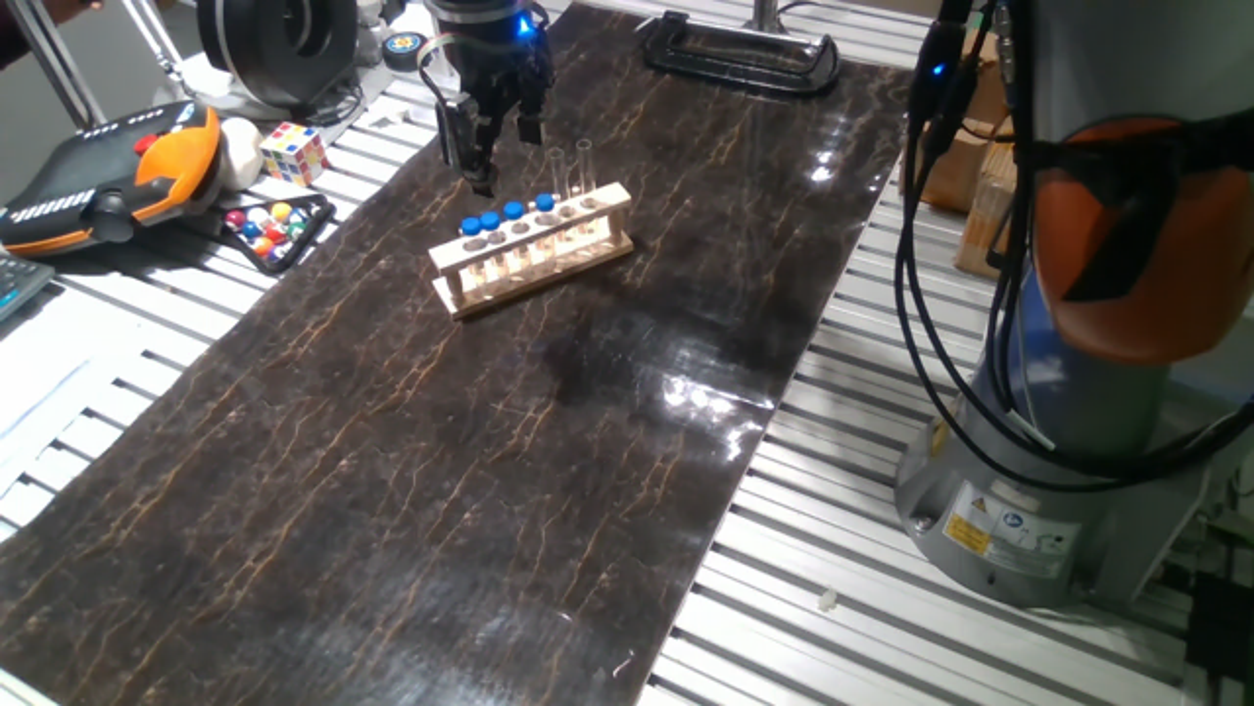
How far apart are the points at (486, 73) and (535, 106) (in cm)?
11.3
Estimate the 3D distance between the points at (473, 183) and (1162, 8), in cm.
53.3
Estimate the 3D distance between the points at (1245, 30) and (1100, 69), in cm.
6.1
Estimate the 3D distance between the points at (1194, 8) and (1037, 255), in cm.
14.2
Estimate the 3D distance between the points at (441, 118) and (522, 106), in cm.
12.4
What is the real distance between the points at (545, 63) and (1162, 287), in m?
0.540
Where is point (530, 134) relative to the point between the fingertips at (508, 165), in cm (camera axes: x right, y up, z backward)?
1.8, 3.4, -2.0
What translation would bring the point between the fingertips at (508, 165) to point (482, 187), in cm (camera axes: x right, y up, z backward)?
-1.7, -2.7, 4.1
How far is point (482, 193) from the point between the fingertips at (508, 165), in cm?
5.3
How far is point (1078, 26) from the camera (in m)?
0.453
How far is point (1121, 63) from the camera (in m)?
0.447
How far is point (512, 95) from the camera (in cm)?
78.1
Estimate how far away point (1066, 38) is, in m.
0.461
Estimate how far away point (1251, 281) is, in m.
0.468
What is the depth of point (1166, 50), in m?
0.435
